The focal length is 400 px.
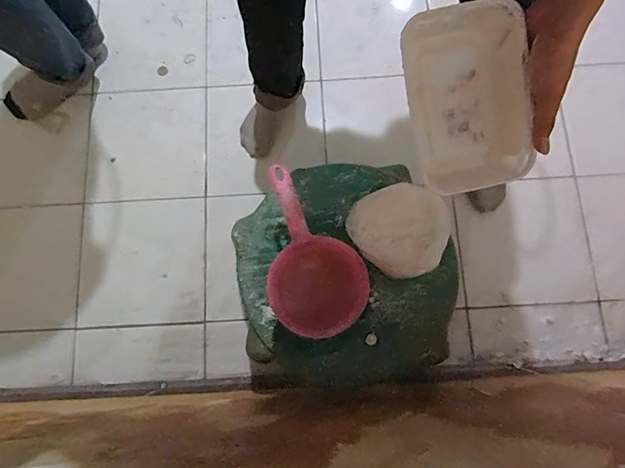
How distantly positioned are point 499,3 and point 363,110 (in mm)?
688

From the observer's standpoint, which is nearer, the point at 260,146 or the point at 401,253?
the point at 401,253

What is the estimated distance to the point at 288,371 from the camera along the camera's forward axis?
28.62 inches

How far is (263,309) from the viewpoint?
0.664 m

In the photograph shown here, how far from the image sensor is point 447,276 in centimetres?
66.4

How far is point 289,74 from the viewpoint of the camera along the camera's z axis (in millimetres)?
850

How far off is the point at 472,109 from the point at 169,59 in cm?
92.4

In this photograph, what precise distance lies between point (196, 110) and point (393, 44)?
1.820ft

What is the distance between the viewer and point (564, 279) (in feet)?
3.087

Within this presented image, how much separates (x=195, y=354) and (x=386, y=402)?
47.1 centimetres

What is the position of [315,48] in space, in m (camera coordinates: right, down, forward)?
(0.009, -0.493, 1.067)

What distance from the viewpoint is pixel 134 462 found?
43.2cm

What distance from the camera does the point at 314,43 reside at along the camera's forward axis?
42.11 inches

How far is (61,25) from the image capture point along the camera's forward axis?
2.968ft

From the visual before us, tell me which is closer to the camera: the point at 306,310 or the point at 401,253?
the point at 306,310

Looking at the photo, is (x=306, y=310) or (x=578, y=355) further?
(x=578, y=355)

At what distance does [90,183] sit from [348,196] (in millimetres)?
696

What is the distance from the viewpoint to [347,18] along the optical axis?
1097 millimetres

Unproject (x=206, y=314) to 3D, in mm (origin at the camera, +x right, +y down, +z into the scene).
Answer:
(-246, 187, 934)

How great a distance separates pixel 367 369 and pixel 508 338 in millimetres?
424

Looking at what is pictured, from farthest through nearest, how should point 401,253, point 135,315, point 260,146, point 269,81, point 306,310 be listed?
point 260,146 > point 135,315 > point 269,81 > point 401,253 > point 306,310

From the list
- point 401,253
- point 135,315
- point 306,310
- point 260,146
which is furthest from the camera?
point 260,146

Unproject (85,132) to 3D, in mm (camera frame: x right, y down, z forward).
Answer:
(-588, -263, 1047)
